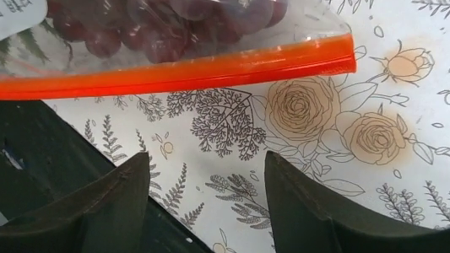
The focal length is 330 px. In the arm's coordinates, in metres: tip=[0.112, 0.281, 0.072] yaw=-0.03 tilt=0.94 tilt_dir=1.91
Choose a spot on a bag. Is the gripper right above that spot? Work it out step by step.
Bag: at (165, 1)
Going straight down, the gripper lands at: (249, 148)
Offset right in the image ≈ -0.005 m
Offset up in the image ≈ 0.066 m
Image right, in the arm's axes = (cos(yaw), sin(yaw)) = (cos(-0.03), sin(-0.03)) = (1.000, -0.030)
Image up, in the arm's axes = (-sin(yaw), cos(yaw)) = (0.030, 1.000)
Move = offset right * image right + offset up * image up = -0.005 * (1.000, -0.030) + 0.066 * (0.030, 1.000) = (-0.003, 0.066) m
Target = tip + move = (0.112, 0.281) + (-0.003, 0.066) = (0.109, 0.347) m
Distance to move = sqrt((-0.003)^2 + 0.066^2) = 0.066 m
Lined up (within 0.02 m)? 0.066 >= 0.02, so no
